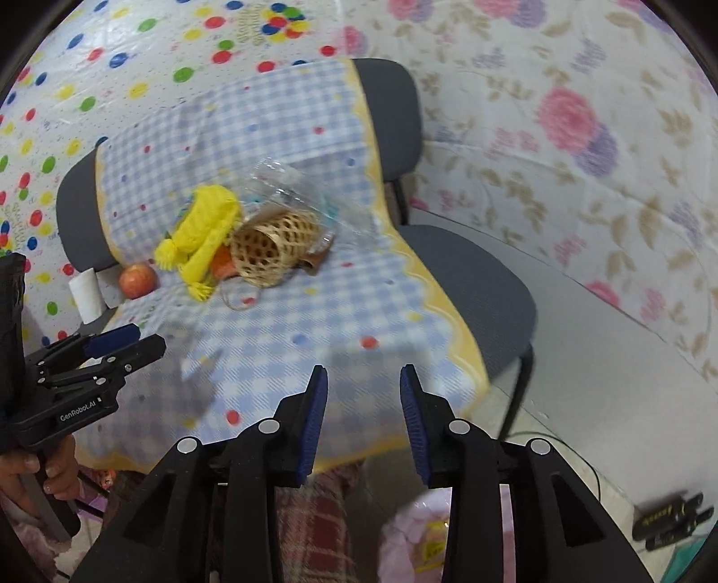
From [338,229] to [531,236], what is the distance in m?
0.37

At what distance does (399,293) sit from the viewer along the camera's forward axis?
320 mm

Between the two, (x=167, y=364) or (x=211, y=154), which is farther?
(x=211, y=154)

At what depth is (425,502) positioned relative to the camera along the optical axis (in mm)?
283

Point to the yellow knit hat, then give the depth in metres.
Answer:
[204, 226], 0.322 metres

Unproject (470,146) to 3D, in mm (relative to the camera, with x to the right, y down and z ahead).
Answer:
(219, -322, 463)

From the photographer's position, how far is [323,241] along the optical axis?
16.82 inches

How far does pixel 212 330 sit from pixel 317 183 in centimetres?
31.8

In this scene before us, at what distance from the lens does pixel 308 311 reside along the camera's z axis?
1.030 ft

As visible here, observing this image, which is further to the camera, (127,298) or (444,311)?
(127,298)

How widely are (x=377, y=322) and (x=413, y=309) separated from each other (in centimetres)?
4.2

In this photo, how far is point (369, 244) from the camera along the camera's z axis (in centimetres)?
44.5

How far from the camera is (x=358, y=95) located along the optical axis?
0.40 metres

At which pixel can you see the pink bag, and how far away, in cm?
(426,533), 28.7 cm

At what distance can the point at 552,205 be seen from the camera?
0.37 m

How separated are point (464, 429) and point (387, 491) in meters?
0.61

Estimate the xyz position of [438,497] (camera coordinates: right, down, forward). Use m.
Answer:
(0.100, 0.250, 0.287)

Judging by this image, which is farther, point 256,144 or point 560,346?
point 560,346

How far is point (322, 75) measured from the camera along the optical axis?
14.83 inches
